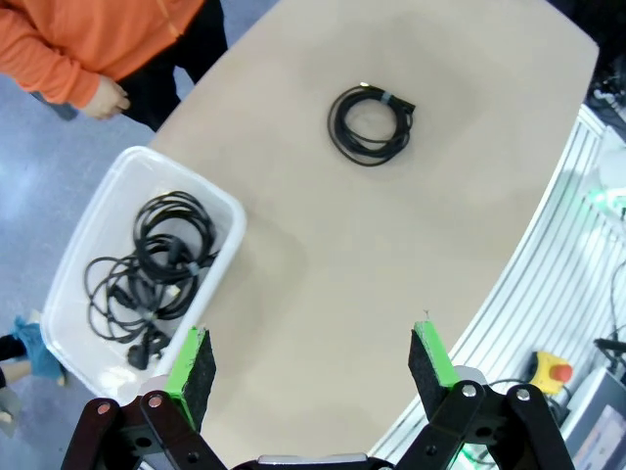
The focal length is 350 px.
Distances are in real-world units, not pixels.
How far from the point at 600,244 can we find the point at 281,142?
76.1 centimetres

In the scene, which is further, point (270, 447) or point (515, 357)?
point (515, 357)

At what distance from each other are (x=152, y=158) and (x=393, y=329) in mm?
420

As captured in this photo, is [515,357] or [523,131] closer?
[523,131]

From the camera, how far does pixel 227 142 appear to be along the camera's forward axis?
1.791 ft

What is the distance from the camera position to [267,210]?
53.2cm

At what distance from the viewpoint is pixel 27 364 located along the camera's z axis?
1209mm

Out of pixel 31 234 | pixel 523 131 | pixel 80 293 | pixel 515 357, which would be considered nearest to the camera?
pixel 80 293

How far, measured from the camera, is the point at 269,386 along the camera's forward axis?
0.51 meters

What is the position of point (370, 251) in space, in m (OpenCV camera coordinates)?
(0.085, 0.015, 0.521)

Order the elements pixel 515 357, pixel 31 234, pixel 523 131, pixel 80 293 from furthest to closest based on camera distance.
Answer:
pixel 31 234 > pixel 515 357 > pixel 523 131 > pixel 80 293

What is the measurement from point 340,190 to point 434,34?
357 mm

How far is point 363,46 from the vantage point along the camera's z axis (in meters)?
0.56

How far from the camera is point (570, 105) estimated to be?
0.53 m

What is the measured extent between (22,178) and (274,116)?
1888mm

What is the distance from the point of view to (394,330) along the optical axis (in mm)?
508

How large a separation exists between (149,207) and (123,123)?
4.481 ft

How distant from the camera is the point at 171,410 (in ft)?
0.29

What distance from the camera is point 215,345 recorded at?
51.5cm

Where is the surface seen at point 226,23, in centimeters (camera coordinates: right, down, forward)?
(-44.0, -111.0, 154.4)

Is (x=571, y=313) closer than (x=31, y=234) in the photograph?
Yes

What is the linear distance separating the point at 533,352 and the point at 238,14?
1888mm

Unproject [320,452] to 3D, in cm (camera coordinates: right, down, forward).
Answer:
(1.2, 33.4, 49.3)
